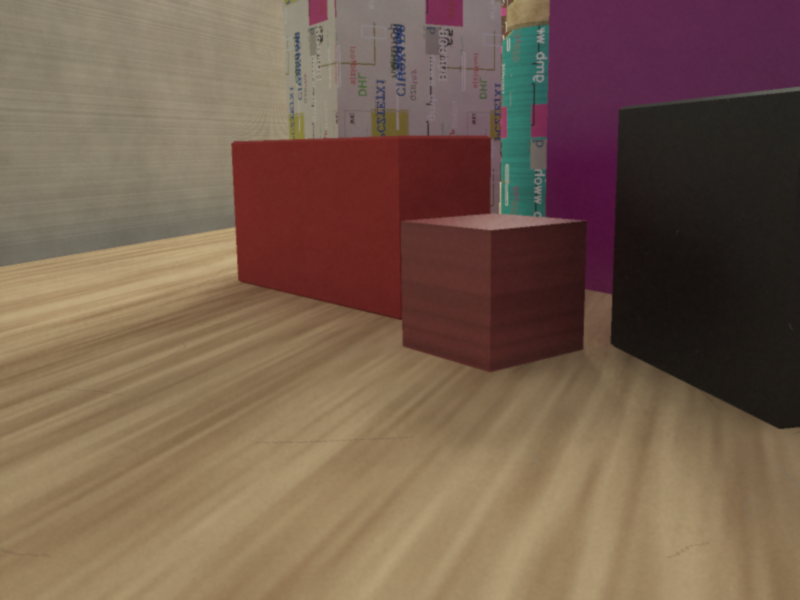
Is it the spot at (498, 510) or the block at (348, 210) that's farther from the camera?
1) the block at (348, 210)
2) the spot at (498, 510)

1) the block at (348, 210)

What's the range from the camera to the spot at (617, 511)?
1) 6.7 centimeters
2) 46.3 centimeters
3) 12.8 centimeters
4) 24.3 centimeters

3) 12.8 centimeters

Can you tell how far the spot at (538, 179) is from the camera?
1) 28.7 centimeters
2) 70.2 centimeters
3) 44.9 centimeters
4) 18.4 centimeters

3) 44.9 centimeters

Which is closer: the spot at (549, 317), the spot at (388, 303)?
1) the spot at (388, 303)
2) the spot at (549, 317)

2) the spot at (549, 317)

What's the range from the camera to the spot at (563, 122)?
1) 66.2 centimeters
2) 16.2 centimeters
3) 8.0 centimeters
4) 32.7 centimeters

4) 32.7 centimeters

